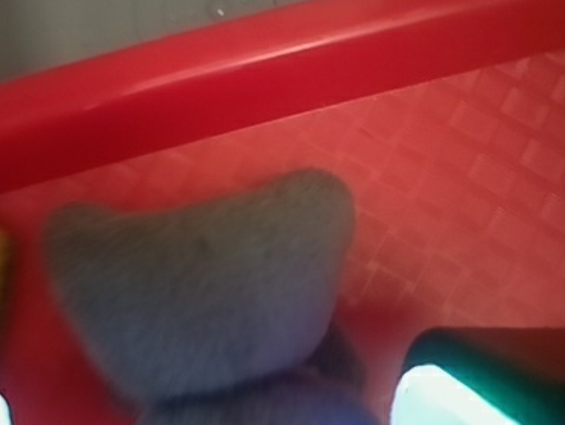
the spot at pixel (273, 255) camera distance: 8 cm
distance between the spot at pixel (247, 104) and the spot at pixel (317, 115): 2 cm
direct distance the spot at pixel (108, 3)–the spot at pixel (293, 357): 10 cm
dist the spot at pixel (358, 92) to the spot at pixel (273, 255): 5 cm
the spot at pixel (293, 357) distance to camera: 8 cm
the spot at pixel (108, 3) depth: 12 cm
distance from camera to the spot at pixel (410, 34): 11 cm
